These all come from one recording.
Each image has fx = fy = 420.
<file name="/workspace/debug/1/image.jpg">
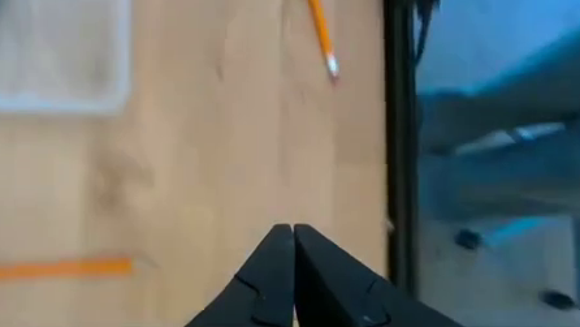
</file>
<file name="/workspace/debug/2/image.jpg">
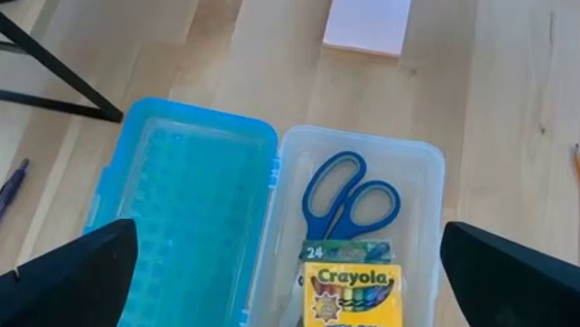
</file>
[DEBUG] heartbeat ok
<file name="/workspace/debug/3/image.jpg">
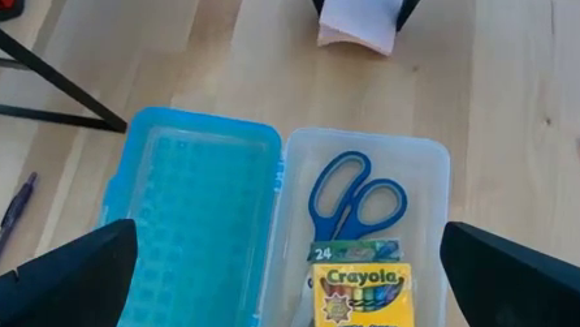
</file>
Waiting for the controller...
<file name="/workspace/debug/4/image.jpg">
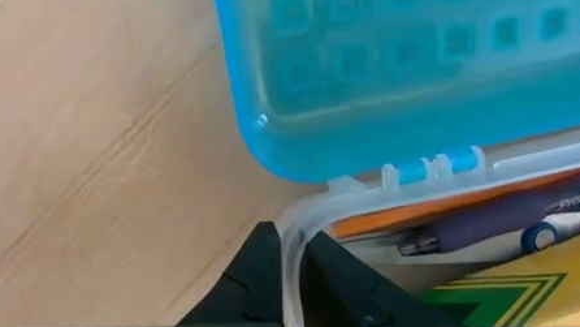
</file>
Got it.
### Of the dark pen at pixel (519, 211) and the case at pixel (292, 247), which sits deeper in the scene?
From the camera's viewpoint, the farther of the dark pen at pixel (519, 211) and the case at pixel (292, 247) is the dark pen.

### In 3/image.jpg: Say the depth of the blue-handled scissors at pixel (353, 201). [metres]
The camera is separated from the blue-handled scissors at pixel (353, 201) by 0.37 m.

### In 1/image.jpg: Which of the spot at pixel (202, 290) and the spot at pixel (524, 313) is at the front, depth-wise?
Of the spot at pixel (202, 290) and the spot at pixel (524, 313), the lower depth value goes to the spot at pixel (202, 290).

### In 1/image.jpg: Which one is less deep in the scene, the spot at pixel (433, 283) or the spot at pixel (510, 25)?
Measured from the camera, the closer of the spot at pixel (433, 283) and the spot at pixel (510, 25) is the spot at pixel (433, 283).

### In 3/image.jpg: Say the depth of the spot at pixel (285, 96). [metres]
The distance from the camera to the spot at pixel (285, 96) is 0.41 m.

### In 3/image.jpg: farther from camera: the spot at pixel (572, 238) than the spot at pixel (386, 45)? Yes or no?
no

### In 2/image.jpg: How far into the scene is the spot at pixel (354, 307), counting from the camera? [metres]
Looking through the camera, the spot at pixel (354, 307) is about 0.31 m away.

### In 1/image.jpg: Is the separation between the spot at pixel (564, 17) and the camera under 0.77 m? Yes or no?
no

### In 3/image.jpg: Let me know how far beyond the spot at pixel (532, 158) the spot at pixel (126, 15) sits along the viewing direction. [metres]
Subtracting the depth of the spot at pixel (532, 158) from that of the spot at pixel (126, 15) gives 0.09 m.

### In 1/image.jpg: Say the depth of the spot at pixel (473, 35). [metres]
The camera depth at the spot at pixel (473, 35) is 1.44 m.

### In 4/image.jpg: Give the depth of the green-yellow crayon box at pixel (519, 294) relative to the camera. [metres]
The z-distance from the camera to the green-yellow crayon box at pixel (519, 294) is 0.12 m.

